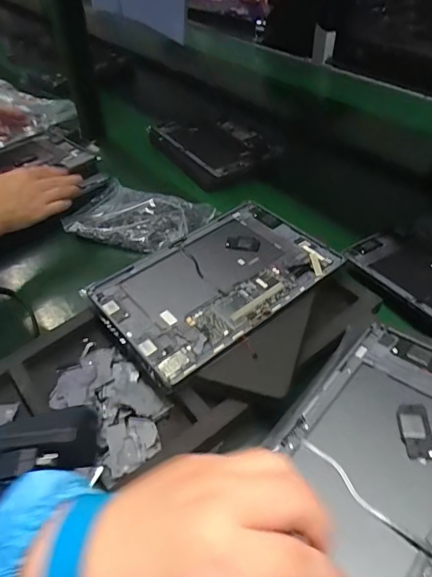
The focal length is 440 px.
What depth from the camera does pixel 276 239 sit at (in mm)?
550

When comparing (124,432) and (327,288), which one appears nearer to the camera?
(124,432)

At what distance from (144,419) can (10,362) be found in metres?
0.168

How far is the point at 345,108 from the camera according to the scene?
3.902 ft

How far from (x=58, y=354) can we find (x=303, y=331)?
27.0 centimetres

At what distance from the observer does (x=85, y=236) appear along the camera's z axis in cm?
65.8

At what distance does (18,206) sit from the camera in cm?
62.4

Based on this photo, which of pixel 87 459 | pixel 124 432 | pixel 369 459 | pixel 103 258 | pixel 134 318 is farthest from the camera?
pixel 103 258

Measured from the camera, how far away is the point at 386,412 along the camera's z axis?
32.2 centimetres

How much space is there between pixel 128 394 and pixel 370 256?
0.353 meters

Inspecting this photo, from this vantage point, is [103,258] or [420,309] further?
[103,258]

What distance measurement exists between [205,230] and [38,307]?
11.40 inches

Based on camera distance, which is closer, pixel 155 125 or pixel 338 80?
pixel 155 125

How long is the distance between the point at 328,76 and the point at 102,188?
73.3 cm

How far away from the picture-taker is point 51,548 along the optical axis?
20.0 cm

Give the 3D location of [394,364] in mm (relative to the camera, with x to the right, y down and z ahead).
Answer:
(141, 60, 352)

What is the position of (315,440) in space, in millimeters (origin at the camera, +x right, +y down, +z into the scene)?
(71, 108, 317)

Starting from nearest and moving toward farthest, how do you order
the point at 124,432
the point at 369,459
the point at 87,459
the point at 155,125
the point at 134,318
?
the point at 87,459 → the point at 369,459 → the point at 124,432 → the point at 134,318 → the point at 155,125

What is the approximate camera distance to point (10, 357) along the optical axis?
488 millimetres

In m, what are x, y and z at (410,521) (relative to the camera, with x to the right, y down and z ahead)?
(0.119, 0.143, 0.273)

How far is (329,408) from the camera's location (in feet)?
1.088

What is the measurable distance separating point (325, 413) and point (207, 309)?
0.183m

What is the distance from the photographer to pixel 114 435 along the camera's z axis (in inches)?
16.45
